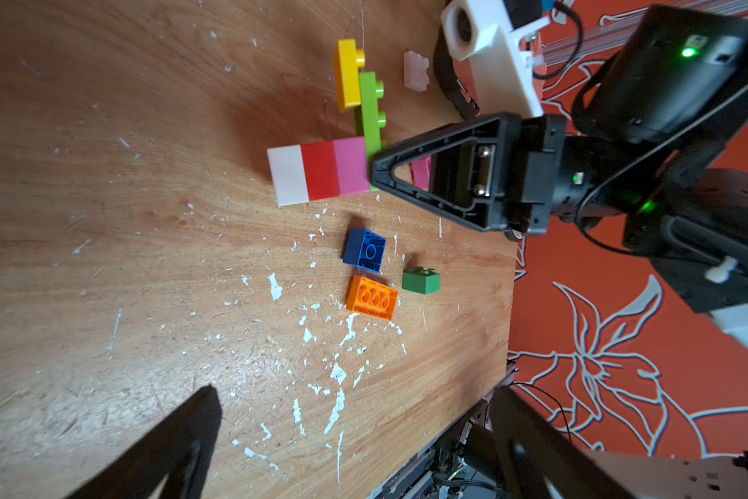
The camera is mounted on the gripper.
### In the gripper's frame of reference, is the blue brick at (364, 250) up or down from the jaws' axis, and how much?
The up/down offset of the blue brick at (364, 250) from the tool axis, in the gripper's own frame, is 32 mm down.

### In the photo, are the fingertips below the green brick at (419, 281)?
Yes.

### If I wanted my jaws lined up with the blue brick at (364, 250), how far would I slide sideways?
Maybe 10 mm right.

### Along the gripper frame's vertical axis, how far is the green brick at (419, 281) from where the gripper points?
The up/down move of the end effector in its own frame that lines it up with the green brick at (419, 281) is 92 mm down.

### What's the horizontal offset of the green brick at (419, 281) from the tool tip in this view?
Roughly 75 mm right for the green brick at (419, 281).

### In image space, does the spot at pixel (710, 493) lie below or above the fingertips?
In the picture, the spot at pixel (710, 493) is below the fingertips.

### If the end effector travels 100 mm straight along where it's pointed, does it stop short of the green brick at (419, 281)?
yes

